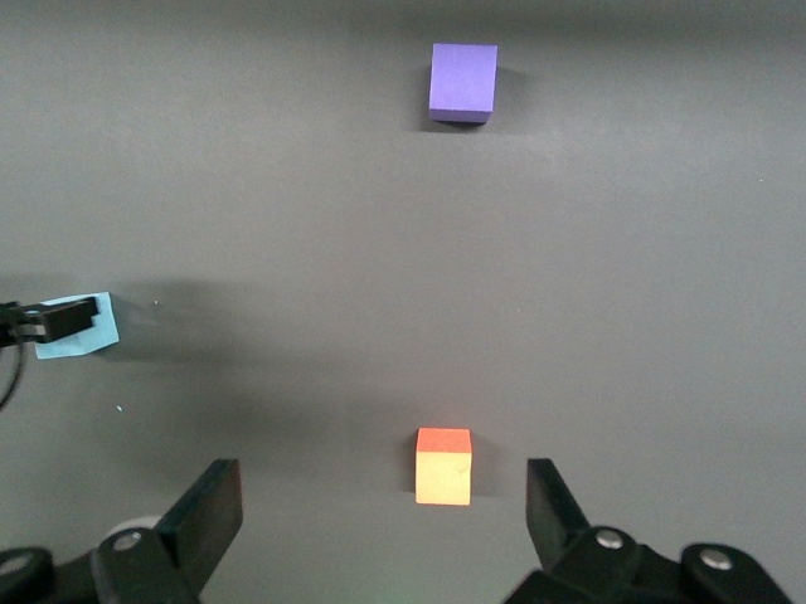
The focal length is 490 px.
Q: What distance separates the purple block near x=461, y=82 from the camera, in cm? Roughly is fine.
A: 46 cm
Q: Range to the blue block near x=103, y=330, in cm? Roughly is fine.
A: 57 cm
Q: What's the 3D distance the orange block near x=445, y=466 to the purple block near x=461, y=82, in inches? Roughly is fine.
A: 15 in
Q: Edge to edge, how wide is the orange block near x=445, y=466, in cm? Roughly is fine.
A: 6 cm
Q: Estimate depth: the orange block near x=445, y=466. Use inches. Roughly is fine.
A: 21 in
